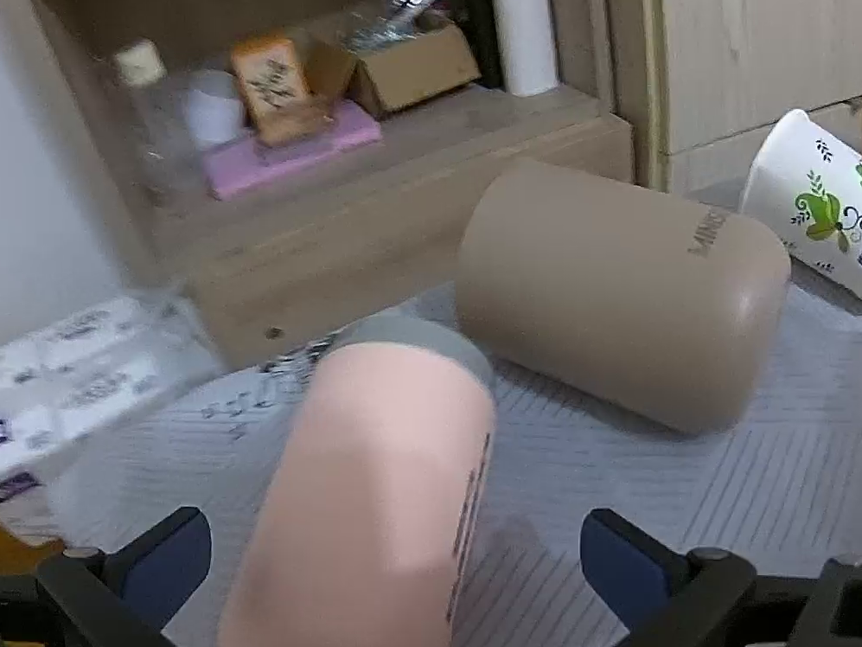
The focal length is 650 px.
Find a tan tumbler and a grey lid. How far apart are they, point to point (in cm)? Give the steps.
Tan tumbler: pixel (642, 297), depth ~ 17.9 cm
Grey lid: pixel (379, 329), depth ~ 19.3 cm
Difference across the image ~ 7.8 cm
Depth difference = 19.3 - 17.9 = 1.4 cm
Straight-line distance = sqrt(difference across the image**2 + depth difference**2) = sqrt(7.8**2 + 1.4**2) = 7.9 cm
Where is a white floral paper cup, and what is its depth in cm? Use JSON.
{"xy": [839, 215], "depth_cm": 21.0}
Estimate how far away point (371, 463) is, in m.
0.165
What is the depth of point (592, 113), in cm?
58.3
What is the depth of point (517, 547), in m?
0.198
